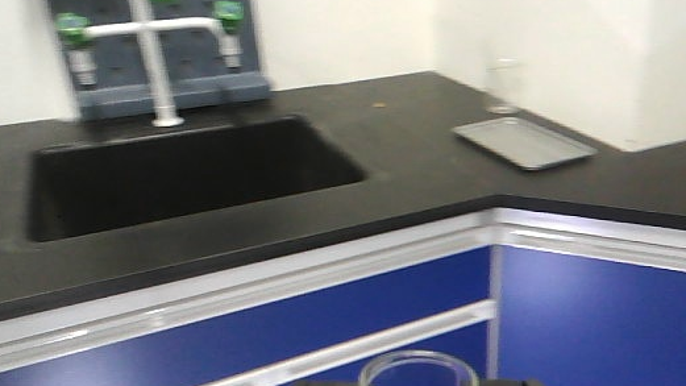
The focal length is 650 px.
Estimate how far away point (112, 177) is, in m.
1.234
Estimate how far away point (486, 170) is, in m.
1.079
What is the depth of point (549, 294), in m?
1.075
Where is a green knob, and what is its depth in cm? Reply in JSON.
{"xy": [71, 25], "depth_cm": 119.6}
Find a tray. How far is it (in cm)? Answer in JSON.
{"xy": [527, 144], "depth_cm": 115.8}
